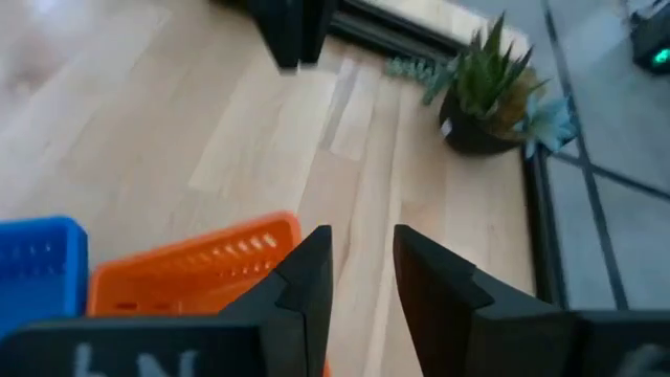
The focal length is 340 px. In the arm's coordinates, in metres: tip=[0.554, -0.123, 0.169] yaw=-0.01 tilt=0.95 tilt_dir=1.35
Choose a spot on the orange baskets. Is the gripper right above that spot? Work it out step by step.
Orange baskets: at (188, 266)
Where the gripper would land: (282, 330)
Gap right in the image ~ -0.068 m
Gap up in the image ~ 0.027 m
Image right, in the arm's axes = (cos(yaw), sin(yaw)) = (cos(-0.01), sin(-0.01)) = (1.000, -0.010)
Image up, in the arm's axes = (-sin(yaw), cos(yaw)) = (0.010, 1.000)
Move = gap right * image right + gap up * image up = -0.068 * (1.000, -0.010) + 0.027 * (0.010, 1.000) = (-0.068, 0.028) m
New position = tip + move = (0.554, -0.123) + (-0.068, 0.028) = (0.486, -0.095) m
Length of the move = sqrt((-0.068)**2 + 0.028**2) = 0.074 m
Lined up (within 0.02 m)? 0.074 >= 0.02, so no
